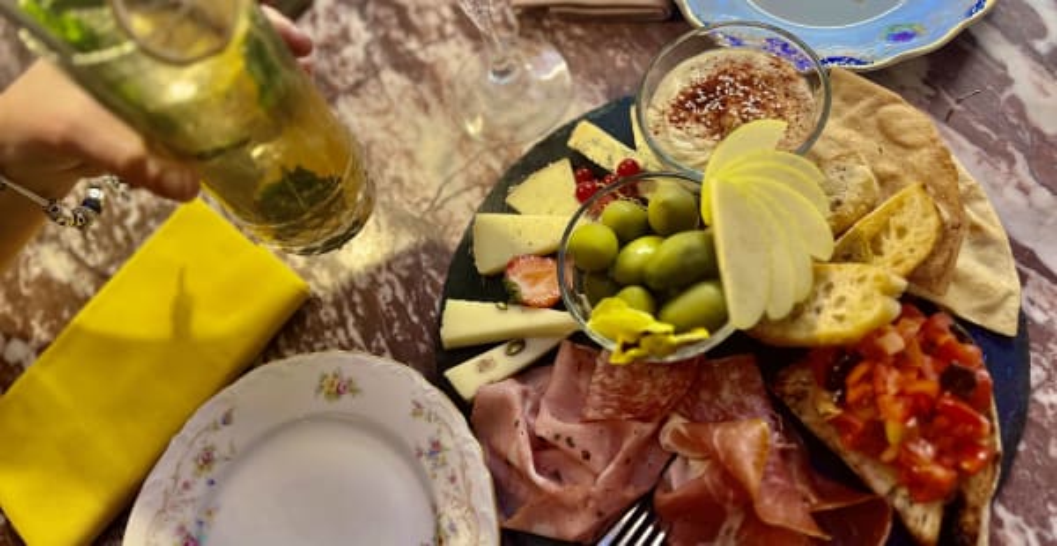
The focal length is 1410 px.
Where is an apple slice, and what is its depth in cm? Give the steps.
Location: (740, 252)
Endpoints: (728, 180), (751, 326)
Apparent span = sqrt((751 - 728)^2 + (326 - 180)^2) = 148 px
Physical span: about 6.6 cm
Depth = focal length * physical span / apparent span = 1410 * 6.6 / 148 = 62.9 cm
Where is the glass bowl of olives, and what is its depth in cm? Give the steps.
Location: (643, 270)
Endpoints: (619, 178), (668, 360)
Apparent span = sqrt((668 - 619)^2 + (360 - 178)^2) = 188 px
Physical span: about 8.9 cm
Depth = focal length * physical span / apparent span = 1410 * 8.9 / 188 = 66.8 cm
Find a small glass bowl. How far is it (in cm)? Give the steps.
Location: (730, 90)
Endpoints: (636, 111), (827, 69)
Apparent span = sqrt((827 - 636)^2 + (111 - 69)^2) = 196 px
Physical span: about 10.2 cm
Depth = focal length * physical span / apparent span = 1410 * 10.2 / 196 = 73.4 cm
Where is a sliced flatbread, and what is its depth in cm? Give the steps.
Location: (899, 161)
Endpoints: (841, 69), (953, 273)
Apparent span = sqrt((953 - 841)^2 + (273 - 69)^2) = 233 px
Physical span: about 11.6 cm
Depth = focal length * physical span / apparent span = 1410 * 11.6 / 233 = 70.2 cm
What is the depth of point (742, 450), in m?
0.636
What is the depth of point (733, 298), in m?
0.626
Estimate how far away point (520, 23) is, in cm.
82.6
